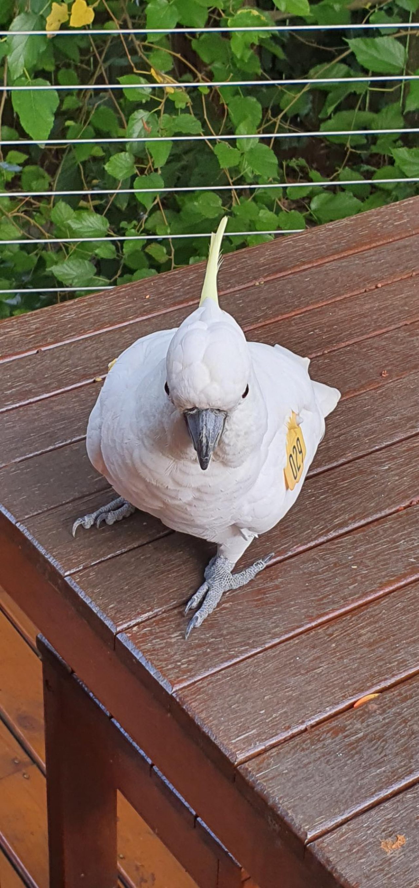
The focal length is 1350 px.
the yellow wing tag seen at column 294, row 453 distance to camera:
1.34 meters.
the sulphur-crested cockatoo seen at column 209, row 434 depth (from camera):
1.15 meters.
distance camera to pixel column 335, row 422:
1.55 meters.
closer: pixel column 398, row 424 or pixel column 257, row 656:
Pixel column 257, row 656.
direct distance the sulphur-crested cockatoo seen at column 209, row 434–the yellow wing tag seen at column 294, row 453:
0.21 meters.
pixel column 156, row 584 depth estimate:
1.34 meters.
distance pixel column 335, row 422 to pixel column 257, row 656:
0.38 meters.
